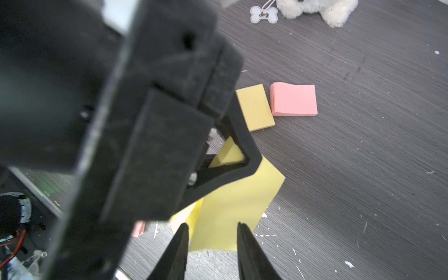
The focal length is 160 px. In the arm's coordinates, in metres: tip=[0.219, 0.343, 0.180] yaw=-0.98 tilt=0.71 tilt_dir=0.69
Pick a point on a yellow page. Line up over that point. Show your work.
Yellow page: at (232, 208)
Where the gripper would land: (219, 221)
Error right in the picture ~ 0.010 m
Error up in the picture ~ 0.008 m
Picture right, in the arm's axes = (cos(yaw), sin(yaw)) = (cos(-0.98), sin(-0.98)) = (0.557, -0.830)
Picture up, in the arm's axes = (-sin(yaw), cos(yaw)) = (0.830, 0.557)
Move = error right * picture right + error up * picture up = 0.010 * (0.557, -0.830) + 0.008 * (0.830, 0.557) = (0.012, -0.004) m
Goal = tip + move = (0.219, 0.343) + (0.012, -0.004) = (0.231, 0.339) m
Distance to move = sqrt(0.012**2 + (-0.004)**2) = 0.013 m
Lined up to begin with (within 0.02 m)? 0.013 < 0.02, so yes
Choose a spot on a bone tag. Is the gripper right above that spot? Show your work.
Bone tag: at (264, 14)
Where the gripper would land: (219, 221)
Error right in the picture ~ 0.082 m
Error up in the picture ~ 0.332 m
Picture right, in the arm's axes = (cos(yaw), sin(yaw)) = (cos(-0.98), sin(-0.98)) = (0.557, -0.830)
Picture up, in the arm's axes = (-sin(yaw), cos(yaw)) = (0.830, 0.557)
Move = error right * picture right + error up * picture up = 0.082 * (0.557, -0.830) + 0.332 * (0.830, 0.557) = (0.321, 0.117) m
Goal = tip + move = (0.219, 0.343) + (0.321, 0.117) = (0.540, 0.460) m
Distance to move = sqrt(0.321**2 + 0.117**2) = 0.342 m
Lined up (within 0.02 m)? 0.342 >= 0.02, so no
